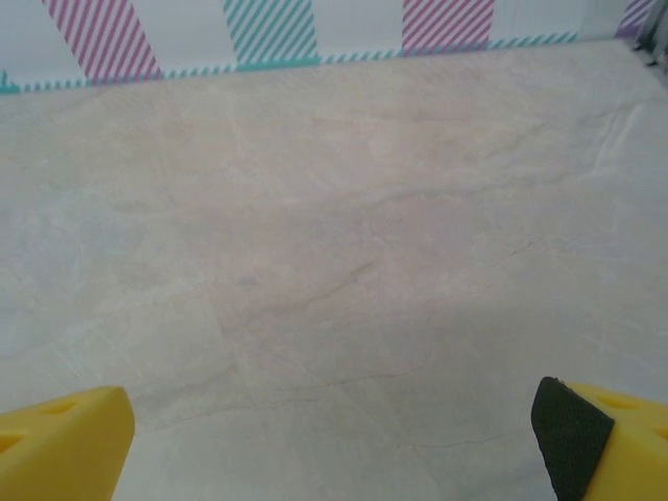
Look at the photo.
What's the depth to the point at column 537, row 258?
1) 0.509 meters
2) 1.098 meters
3) 2.372 meters
4) 0.235 meters
Answer: 4
What's the depth to the point at column 476, row 53?
1) 0.700 meters
2) 0.117 meters
3) 0.386 meters
4) 0.212 meters
Answer: 3
What's the depth to the striped wall at pixel column 271, row 31?
1) 0.229 meters
2) 0.409 meters
Answer: 2
What's the depth to the point at column 314, row 411?
1) 0.019 meters
2) 0.089 meters
3) 0.194 meters
4) 0.041 meters
Answer: 3
What's the depth to the point at column 543, row 297?
1) 0.219 meters
2) 0.347 meters
Answer: 1
What's the depth to the point at column 300, row 348?
1) 0.120 meters
2) 0.216 meters
Answer: 2
Roughly how far is the striped wall at pixel column 271, row 31 from the point at column 476, row 53 in the actual scene?
1) 0.104 meters
2) 0.201 meters
Answer: 2
